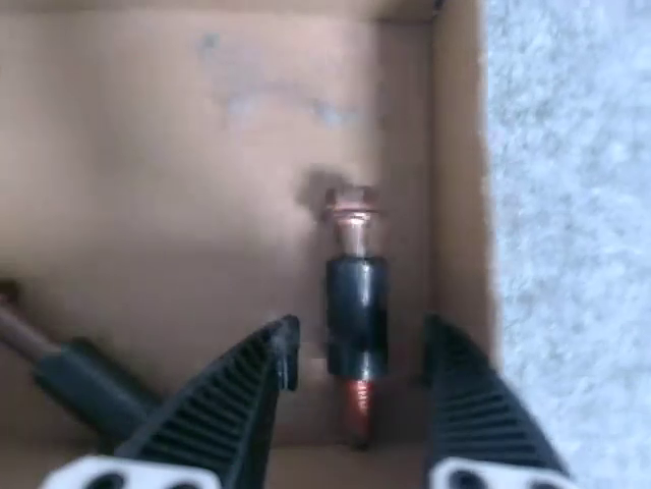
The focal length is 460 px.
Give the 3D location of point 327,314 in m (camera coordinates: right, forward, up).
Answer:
(-0.003, 0.148, -0.022)

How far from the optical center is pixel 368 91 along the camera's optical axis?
0.516ft

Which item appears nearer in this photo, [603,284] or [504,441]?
[504,441]

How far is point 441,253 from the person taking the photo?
145 mm

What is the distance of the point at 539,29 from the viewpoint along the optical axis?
162 mm

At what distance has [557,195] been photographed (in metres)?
0.156

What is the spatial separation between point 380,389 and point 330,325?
0.092ft

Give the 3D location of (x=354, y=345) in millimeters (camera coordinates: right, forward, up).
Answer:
(6, 136, -30)

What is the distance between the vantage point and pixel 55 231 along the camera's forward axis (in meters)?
0.151

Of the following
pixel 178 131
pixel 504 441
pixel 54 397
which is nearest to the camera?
pixel 504 441

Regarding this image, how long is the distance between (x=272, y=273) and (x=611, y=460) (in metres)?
0.125

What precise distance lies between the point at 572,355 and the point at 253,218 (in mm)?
114

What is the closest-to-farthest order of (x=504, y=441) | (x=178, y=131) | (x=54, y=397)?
(x=504, y=441)
(x=54, y=397)
(x=178, y=131)

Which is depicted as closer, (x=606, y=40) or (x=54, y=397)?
(x=54, y=397)

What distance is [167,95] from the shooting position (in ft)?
0.507

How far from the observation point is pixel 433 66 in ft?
0.500

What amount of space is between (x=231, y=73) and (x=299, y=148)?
34 millimetres

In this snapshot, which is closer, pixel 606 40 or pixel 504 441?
pixel 504 441

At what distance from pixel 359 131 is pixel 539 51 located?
0.070 meters

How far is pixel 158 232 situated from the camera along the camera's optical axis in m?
0.151

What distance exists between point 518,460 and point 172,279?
11.3cm

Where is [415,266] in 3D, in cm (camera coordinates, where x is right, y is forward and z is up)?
(2.6, 15.1, -0.7)

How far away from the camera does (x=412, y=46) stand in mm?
159
